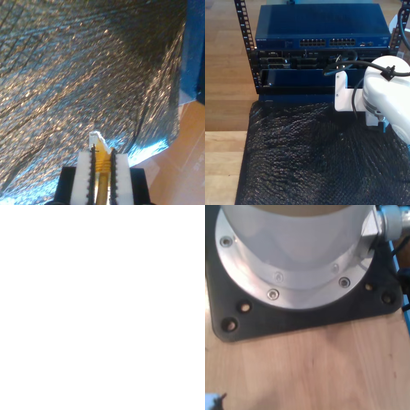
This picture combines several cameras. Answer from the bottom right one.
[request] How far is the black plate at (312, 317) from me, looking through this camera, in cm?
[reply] 26.0 centimeters
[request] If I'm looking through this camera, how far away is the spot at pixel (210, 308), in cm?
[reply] 25.7 centimeters
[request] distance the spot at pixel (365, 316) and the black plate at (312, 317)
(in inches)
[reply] 1.6 inches
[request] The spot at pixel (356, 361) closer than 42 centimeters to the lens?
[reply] Yes
